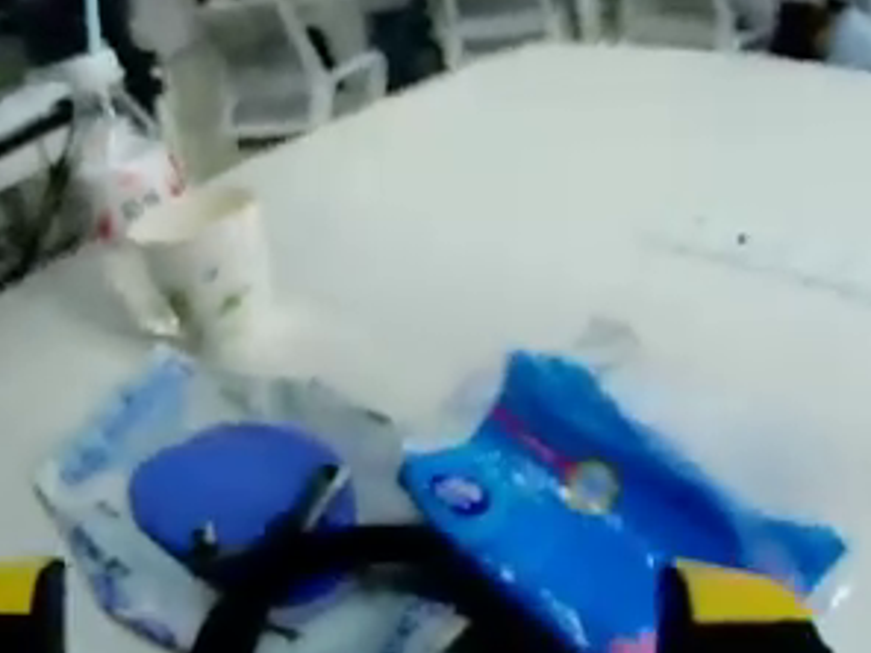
As the image shows it, is the blue packet left or right of the paper cup? Answer: Right
Does the paper cup span less than 40 mm in width? Answer: No
Tell me: is the paper cup closer to or farther from the camera than the blue packet? Answer: Farther
Looking from the blue packet in the image, is the paper cup up or down? Answer: Up
